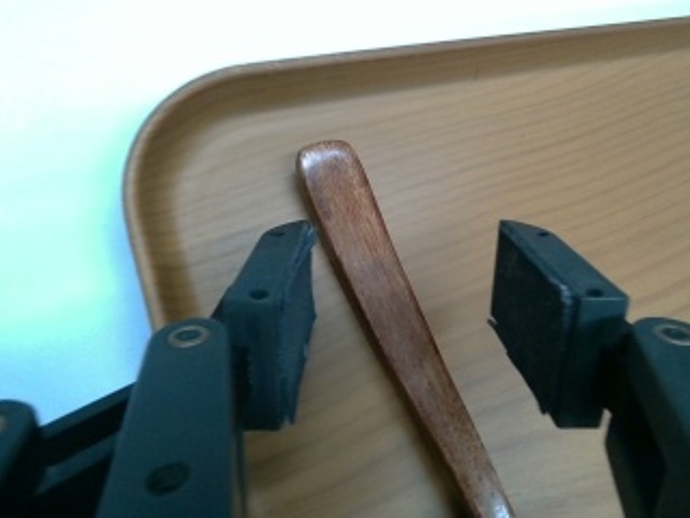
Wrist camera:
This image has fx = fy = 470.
<question>depth of pixel (641, 39)</question>
<answer>approximately 0.163 m</answer>
<question>Next, the distance between pixel (315, 124) and the spoon @ (391, 314).</question>
<answer>approximately 0.055 m</answer>
<question>What's the distance to the spoon @ (391, 314) from the camera position?</question>
<answer>approximately 0.110 m</answer>
<question>What's the camera depth reading for pixel (315, 124)?</question>
<answer>approximately 0.126 m</answer>
